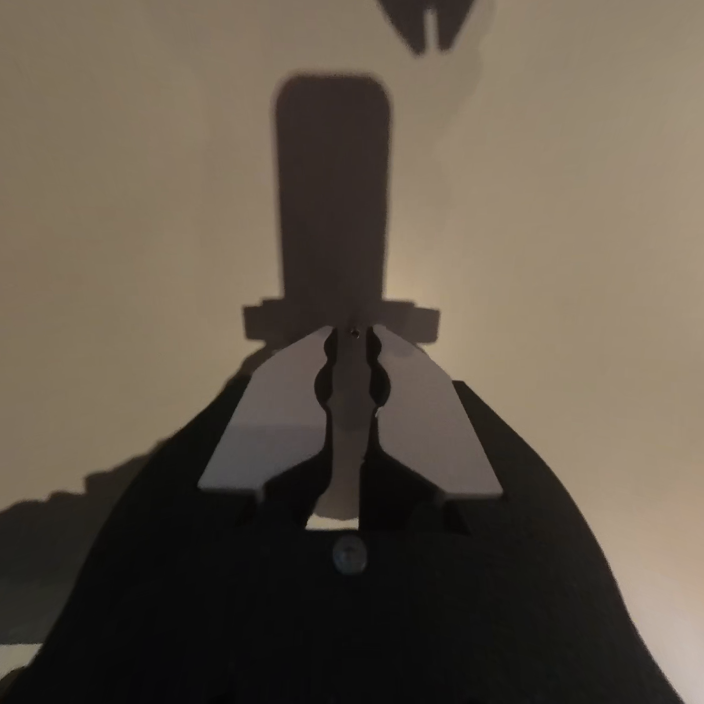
Prompt: How far away from the viewer does the point at (235, 664) sit? I need it in mm.
Response: 38

Prompt: Estimate the distance between the camera and the point at (611, 449). I need it in mm.
Response: 171

Prompt: I need the actual distance from the point at (235, 664) to the point at (306, 477), not the on-screen one. I need it in mm.
Response: 32

Prompt: How far away from the viewer does the point at (480, 461) sit? I need it in mm.
Response: 69

